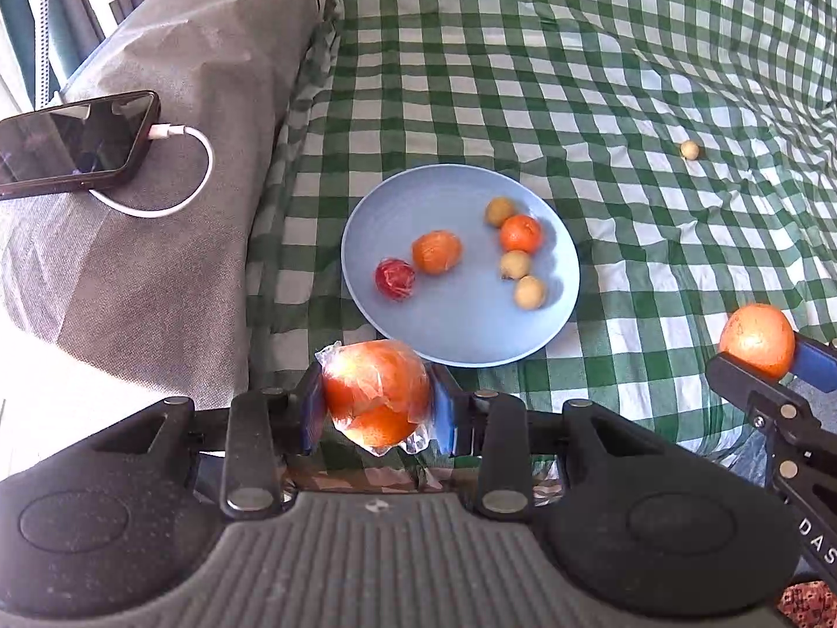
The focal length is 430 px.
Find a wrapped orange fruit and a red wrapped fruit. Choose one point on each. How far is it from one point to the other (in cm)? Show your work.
Wrapped orange fruit: pixel (436, 251), depth ≈ 34.0 cm
Red wrapped fruit: pixel (394, 278), depth ≈ 33.1 cm
Gap in the image plane ≈ 4.0 cm
Depth gap = 34.0 − 33.1 = 0.9 cm
Distance = √(gap in the image plane² + depth gap²) = √(4.0² + 0.9²) = 4.1 cm
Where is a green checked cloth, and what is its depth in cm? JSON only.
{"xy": [625, 54], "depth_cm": 51.1}
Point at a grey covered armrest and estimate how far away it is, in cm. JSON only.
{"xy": [160, 258], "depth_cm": 22.6}
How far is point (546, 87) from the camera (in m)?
0.509
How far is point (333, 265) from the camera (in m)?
0.363
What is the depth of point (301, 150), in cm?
43.6
